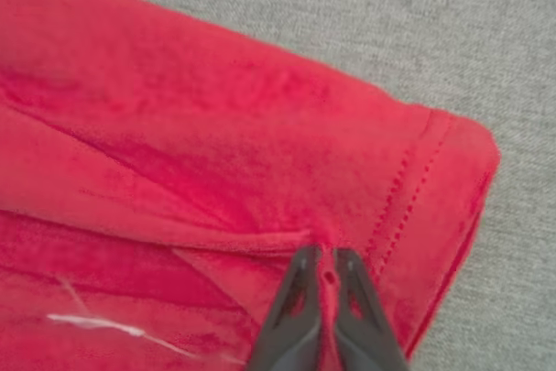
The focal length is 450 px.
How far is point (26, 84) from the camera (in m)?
0.13
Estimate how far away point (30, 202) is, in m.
0.12
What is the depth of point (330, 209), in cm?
11.1
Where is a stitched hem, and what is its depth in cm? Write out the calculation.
Pixel: (410, 183)
Endpoints: (399, 219), (468, 251)
Span in the image = √((468 − 399)² + (251 − 219)²) = 76 px
Physical span ≈ 1.9 cm
Depth = focal length × physical span / span in the image = 450 × 1.9 / 76 = 11.2 cm
